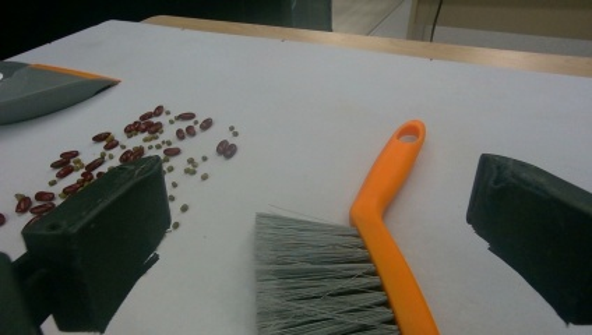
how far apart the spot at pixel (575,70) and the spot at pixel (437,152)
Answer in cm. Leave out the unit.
23.0
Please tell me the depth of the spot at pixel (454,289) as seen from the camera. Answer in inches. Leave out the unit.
6.1
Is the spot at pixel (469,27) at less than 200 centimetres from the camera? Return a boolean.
True
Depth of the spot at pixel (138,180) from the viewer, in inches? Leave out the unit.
2.9
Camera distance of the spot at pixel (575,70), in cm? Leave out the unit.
32.2
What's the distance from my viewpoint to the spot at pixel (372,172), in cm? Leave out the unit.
20.8
